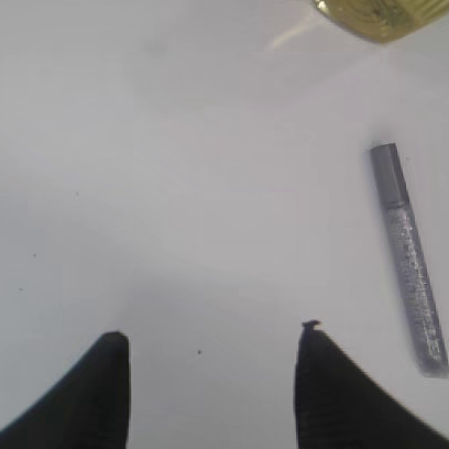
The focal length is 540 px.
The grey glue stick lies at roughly 28.1cm from the camera.
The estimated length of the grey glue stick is 12.6cm.
